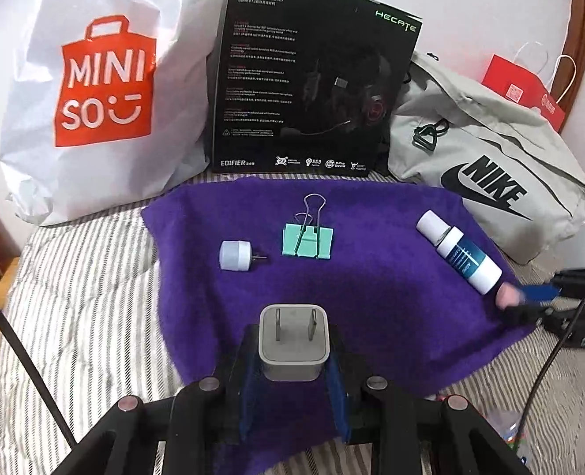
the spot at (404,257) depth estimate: 10.1 inches
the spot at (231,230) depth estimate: 9.0 inches
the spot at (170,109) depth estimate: 7.6 inches
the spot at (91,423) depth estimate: 4.2 inches
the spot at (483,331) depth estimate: 8.1 inches
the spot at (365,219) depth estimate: 11.1 inches
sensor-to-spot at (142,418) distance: 2.2 inches
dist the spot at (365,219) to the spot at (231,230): 5.5 inches
